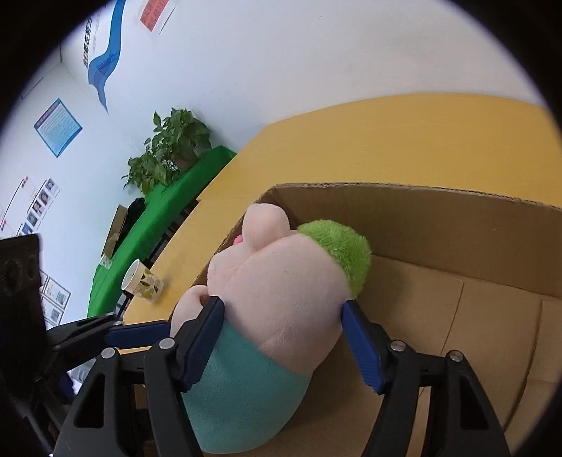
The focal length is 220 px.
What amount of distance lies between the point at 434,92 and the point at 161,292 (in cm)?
73.8

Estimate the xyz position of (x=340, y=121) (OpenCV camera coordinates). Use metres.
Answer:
(0.130, -0.274, 0.419)

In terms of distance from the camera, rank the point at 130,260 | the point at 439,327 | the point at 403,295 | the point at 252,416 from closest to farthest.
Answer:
the point at 252,416 → the point at 439,327 → the point at 403,295 → the point at 130,260

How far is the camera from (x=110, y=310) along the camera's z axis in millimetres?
692

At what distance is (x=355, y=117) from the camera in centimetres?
39.7

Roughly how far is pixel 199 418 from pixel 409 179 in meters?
0.29

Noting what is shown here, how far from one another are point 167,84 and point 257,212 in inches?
41.96

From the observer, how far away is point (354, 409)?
11.3 cm

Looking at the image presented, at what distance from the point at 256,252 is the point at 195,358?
7.3 centimetres

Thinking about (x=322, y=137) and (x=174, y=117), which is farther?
(x=174, y=117)

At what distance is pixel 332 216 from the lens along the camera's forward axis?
0.580ft

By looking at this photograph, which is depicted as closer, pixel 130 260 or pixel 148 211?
pixel 130 260

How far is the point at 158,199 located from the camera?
3.390ft

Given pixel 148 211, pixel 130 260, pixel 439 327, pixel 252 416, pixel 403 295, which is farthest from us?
pixel 148 211

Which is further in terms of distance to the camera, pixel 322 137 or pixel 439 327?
pixel 322 137

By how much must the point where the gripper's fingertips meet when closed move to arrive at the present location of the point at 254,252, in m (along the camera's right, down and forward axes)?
(-0.018, -0.031, 0.002)

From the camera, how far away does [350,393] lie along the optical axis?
0.12 meters

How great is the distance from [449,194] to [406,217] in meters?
0.04

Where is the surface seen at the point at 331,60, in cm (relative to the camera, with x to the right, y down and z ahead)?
(12.2, -45.8, 38.8)

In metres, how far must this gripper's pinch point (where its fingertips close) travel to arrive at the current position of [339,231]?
0.06

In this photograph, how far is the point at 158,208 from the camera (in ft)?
2.88

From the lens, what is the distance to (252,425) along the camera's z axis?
8.9 cm

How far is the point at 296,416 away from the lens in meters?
0.13

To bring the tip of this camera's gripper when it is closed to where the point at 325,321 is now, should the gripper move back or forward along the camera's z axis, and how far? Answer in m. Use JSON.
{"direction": "back", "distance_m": 0.020}

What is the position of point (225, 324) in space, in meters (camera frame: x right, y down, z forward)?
(-0.030, 0.043, 0.106)

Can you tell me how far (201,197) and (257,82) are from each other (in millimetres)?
417

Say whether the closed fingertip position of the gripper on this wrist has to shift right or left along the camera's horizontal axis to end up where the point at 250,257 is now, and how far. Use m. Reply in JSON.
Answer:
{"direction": "left", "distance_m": 0.020}
